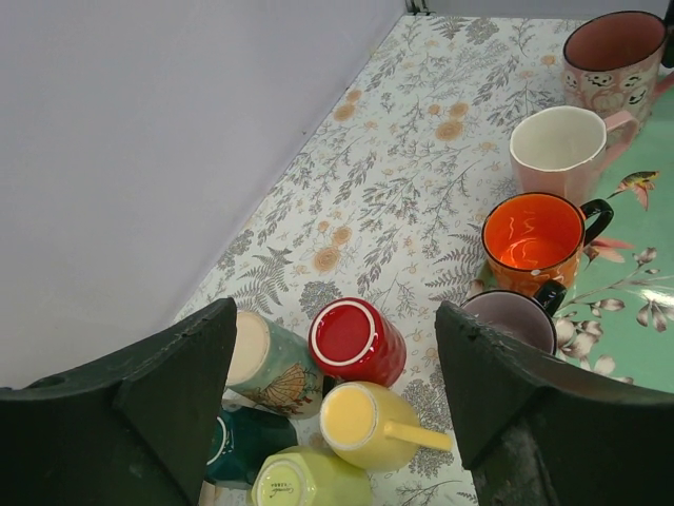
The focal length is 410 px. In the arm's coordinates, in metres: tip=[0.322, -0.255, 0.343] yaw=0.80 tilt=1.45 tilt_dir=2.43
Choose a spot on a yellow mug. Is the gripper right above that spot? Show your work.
Yellow mug: pixel (363, 421)
Going straight down, the gripper lands at: (467, 443)
Gap right in the image ~ -0.070 m
Gap up in the image ~ 0.007 m
Image right, in the arm's axes = (cos(yaw), sin(yaw)) = (cos(0.80), sin(0.80)) = (0.697, 0.717)
Image up, in the arm's axes = (-sin(yaw), cos(yaw)) = (-0.717, 0.697)
Move = gap right * image right + gap up * image up = -0.070 * (0.697, 0.717) + 0.007 * (-0.717, 0.697) = (-0.054, -0.045) m
Goal = tip + move = (0.322, -0.255) + (-0.054, -0.045) = (0.268, -0.300) m
Length of the move = sqrt((-0.054)**2 + (-0.045)**2) = 0.070 m
Lined up (within 0.02 m)? 0.070 >= 0.02, so no
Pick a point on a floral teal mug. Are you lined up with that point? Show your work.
Floral teal mug: pixel (269, 364)
Going straight down, the gripper lands at: (467, 443)
Gap right in the image ~ -0.153 m
Gap up in the image ~ 0.059 m
Image right, in the arm's axes = (cos(yaw), sin(yaw)) = (cos(0.80), sin(0.80)) = (0.697, 0.717)
Image up, in the arm's axes = (-sin(yaw), cos(yaw)) = (-0.717, 0.697)
Move = gap right * image right + gap up * image up = -0.153 * (0.697, 0.717) + 0.059 * (-0.717, 0.697) = (-0.149, -0.069) m
Goal = tip + move = (0.322, -0.255) + (-0.149, -0.069) = (0.173, -0.324) m
Length of the move = sqrt((-0.149)**2 + (-0.069)**2) = 0.164 m
Lined up (within 0.02 m)? 0.164 >= 0.02, so no
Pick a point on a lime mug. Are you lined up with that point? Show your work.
Lime mug: pixel (305, 479)
Going straight down, the gripper lands at: (467, 443)
Gap right in the image ~ -0.119 m
Gap up in the image ~ -0.036 m
Image right, in the arm's axes = (cos(yaw), sin(yaw)) = (cos(0.80), sin(0.80)) = (0.697, 0.717)
Image up, in the arm's axes = (-sin(yaw), cos(yaw)) = (-0.717, 0.697)
Move = gap right * image right + gap up * image up = -0.119 * (0.697, 0.717) + (-0.036) * (-0.717, 0.697) = (-0.057, -0.110) m
Goal = tip + move = (0.322, -0.255) + (-0.057, -0.110) = (0.265, -0.365) m
Length of the move = sqrt((-0.057)**2 + (-0.110)**2) = 0.124 m
Lined up (within 0.02 m)? 0.124 >= 0.02, so no
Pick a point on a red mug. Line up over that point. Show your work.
Red mug: pixel (355, 339)
Going straight down, the gripper lands at: (467, 443)
Gap right in the image ~ -0.083 m
Gap up in the image ~ 0.088 m
Image right, in the arm's axes = (cos(yaw), sin(yaw)) = (cos(0.80), sin(0.80)) = (0.697, 0.717)
Image up, in the arm's axes = (-sin(yaw), cos(yaw)) = (-0.717, 0.697)
Move = gap right * image right + gap up * image up = -0.083 * (0.697, 0.717) + 0.088 * (-0.717, 0.697) = (-0.121, 0.002) m
Goal = tip + move = (0.322, -0.255) + (-0.121, 0.002) = (0.201, -0.253) m
Length of the move = sqrt((-0.121)**2 + 0.002**2) = 0.121 m
Already lined up (within 0.02 m)? 0.121 >= 0.02, so no
